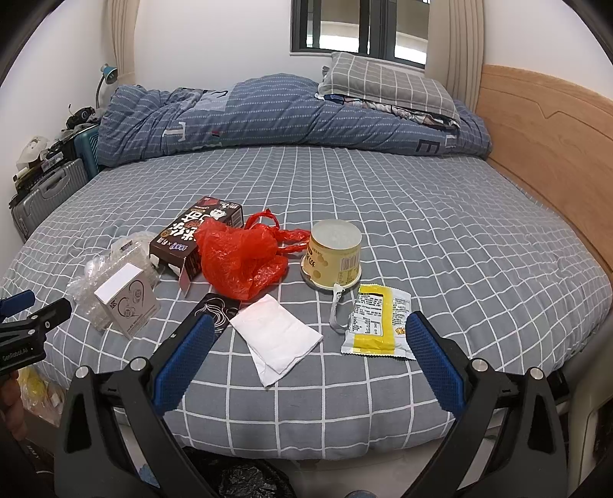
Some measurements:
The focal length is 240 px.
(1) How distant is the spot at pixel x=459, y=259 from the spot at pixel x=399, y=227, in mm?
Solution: Somewhere around 134 millimeters.
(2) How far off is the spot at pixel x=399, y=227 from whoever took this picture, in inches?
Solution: Maybe 17.4 inches.
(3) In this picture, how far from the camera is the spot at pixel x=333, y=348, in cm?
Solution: Looks like 24.6 centimeters.
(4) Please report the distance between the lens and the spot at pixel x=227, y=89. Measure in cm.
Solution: About 83.8 centimeters.
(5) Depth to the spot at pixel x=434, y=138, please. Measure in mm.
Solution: The spot at pixel x=434, y=138 sits about 867 millimeters away.
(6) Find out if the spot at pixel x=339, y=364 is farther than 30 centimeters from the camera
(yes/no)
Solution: no
